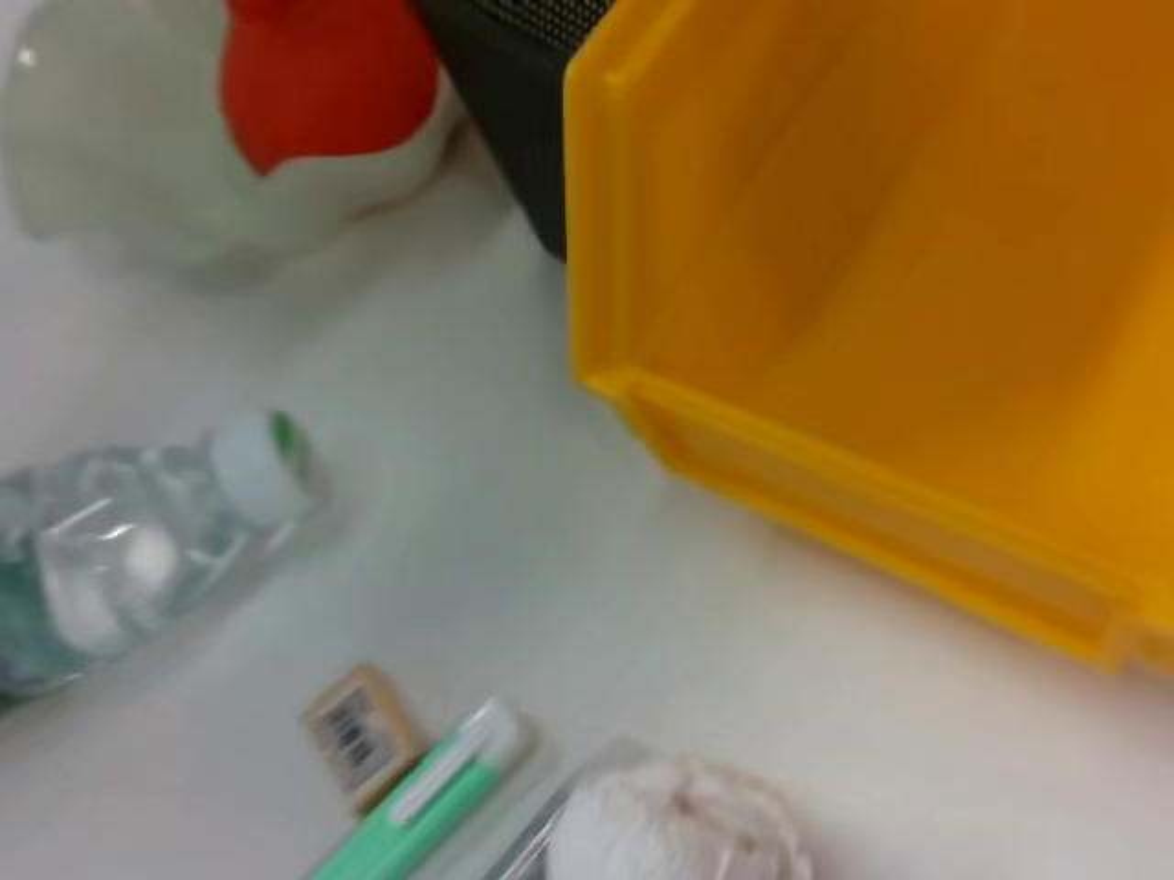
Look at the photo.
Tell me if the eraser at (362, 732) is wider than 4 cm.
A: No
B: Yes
A
